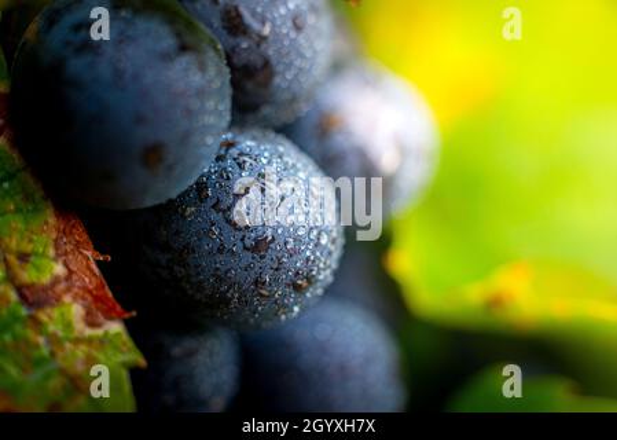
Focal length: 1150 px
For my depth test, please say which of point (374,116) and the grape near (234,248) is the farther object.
Point (374,116)
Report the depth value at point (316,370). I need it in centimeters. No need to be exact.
~10 cm
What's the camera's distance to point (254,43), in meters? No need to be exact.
~0.08 m
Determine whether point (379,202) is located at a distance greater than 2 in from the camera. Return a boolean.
True
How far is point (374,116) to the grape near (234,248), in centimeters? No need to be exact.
~3 cm
